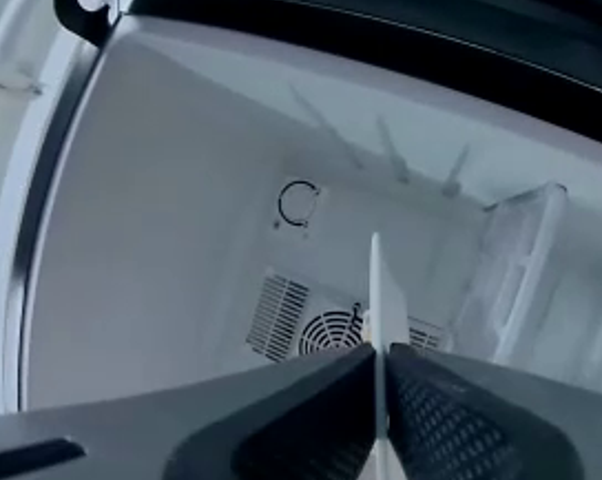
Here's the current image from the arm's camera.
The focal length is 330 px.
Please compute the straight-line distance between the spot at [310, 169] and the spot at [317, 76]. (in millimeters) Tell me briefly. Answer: As the crow flies, the spot at [310, 169] to the spot at [317, 76] is 208 millimeters.
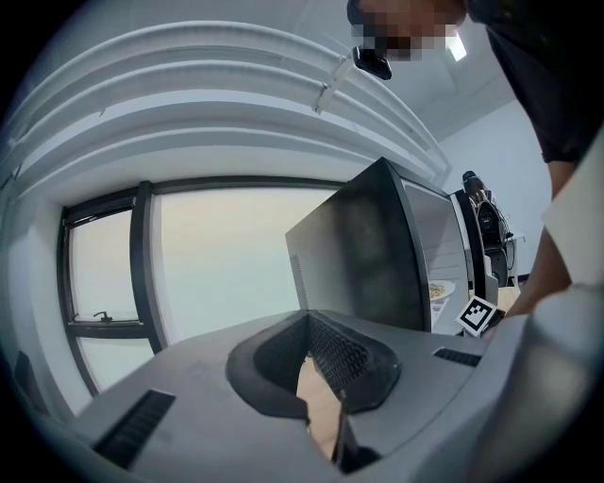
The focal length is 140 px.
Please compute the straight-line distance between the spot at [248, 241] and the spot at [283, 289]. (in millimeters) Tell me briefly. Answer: As the crow flies, the spot at [248, 241] to the spot at [283, 289] is 386 millimeters.
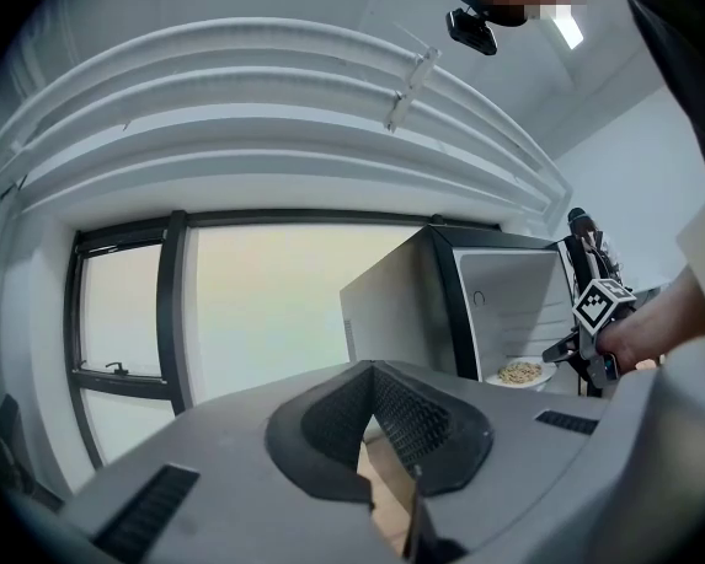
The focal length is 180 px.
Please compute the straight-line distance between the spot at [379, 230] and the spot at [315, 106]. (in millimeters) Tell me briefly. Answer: As the crow flies, the spot at [379, 230] to the spot at [315, 106] is 777 millimeters.
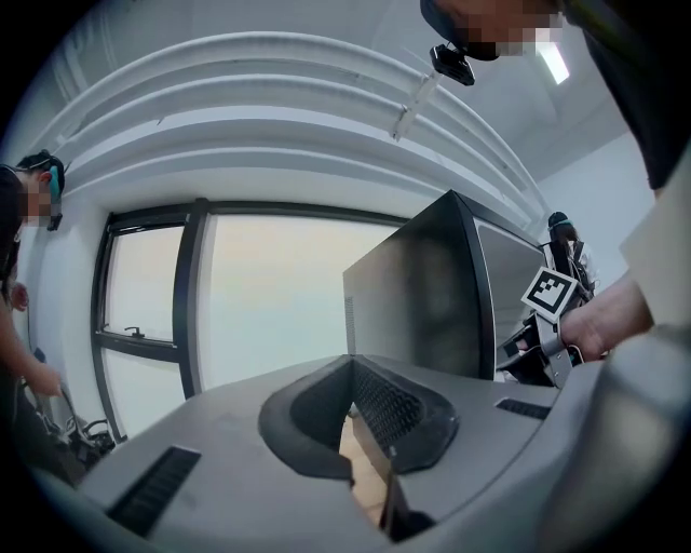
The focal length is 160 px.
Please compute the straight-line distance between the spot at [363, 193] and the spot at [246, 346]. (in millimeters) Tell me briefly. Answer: As the crow flies, the spot at [363, 193] to the spot at [246, 346] is 1092 millimeters.
